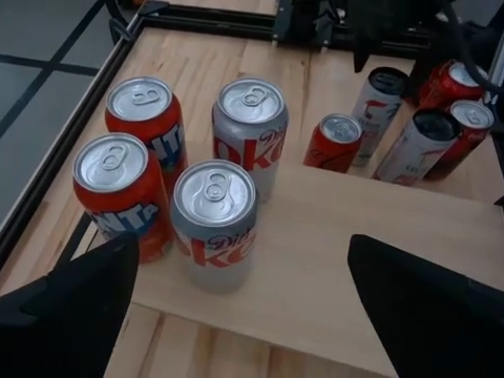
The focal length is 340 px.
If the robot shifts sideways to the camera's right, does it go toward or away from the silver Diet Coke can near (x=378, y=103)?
toward
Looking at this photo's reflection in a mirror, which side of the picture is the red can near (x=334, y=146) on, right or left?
left
